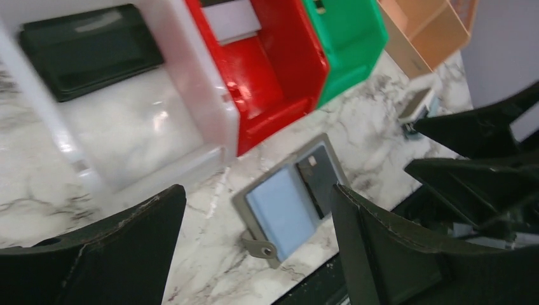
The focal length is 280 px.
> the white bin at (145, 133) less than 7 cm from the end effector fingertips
No
